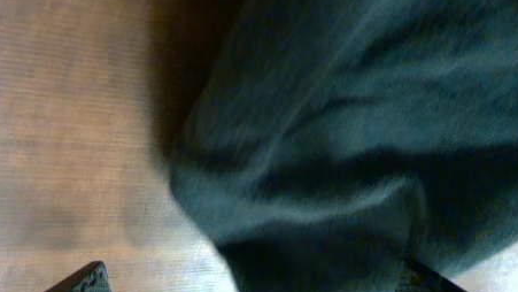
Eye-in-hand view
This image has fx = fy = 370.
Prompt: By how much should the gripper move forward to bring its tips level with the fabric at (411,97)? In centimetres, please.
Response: 2.7 centimetres

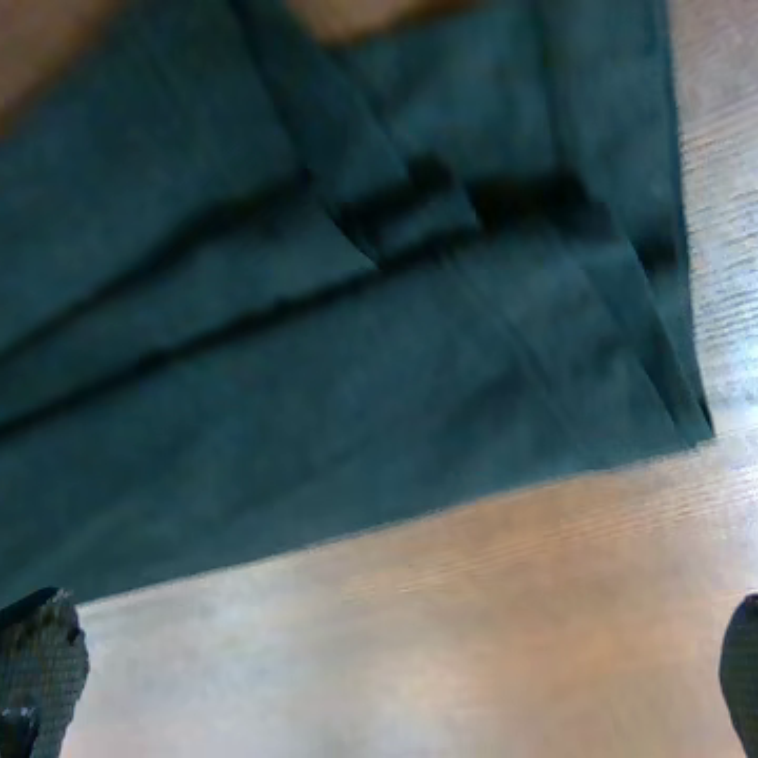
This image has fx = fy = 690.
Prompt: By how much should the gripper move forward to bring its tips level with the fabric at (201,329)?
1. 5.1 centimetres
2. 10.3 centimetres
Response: 2.

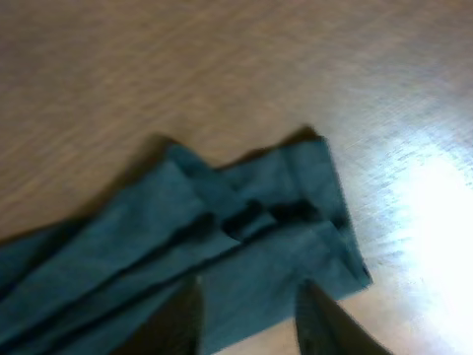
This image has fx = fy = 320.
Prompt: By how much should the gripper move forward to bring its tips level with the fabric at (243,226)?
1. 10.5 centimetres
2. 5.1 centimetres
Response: 1.

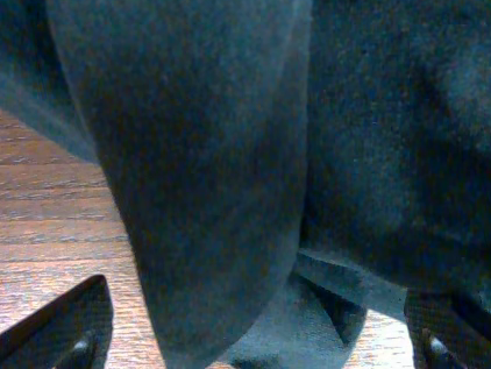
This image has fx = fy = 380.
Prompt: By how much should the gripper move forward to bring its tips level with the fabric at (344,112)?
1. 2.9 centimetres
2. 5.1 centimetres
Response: 1.

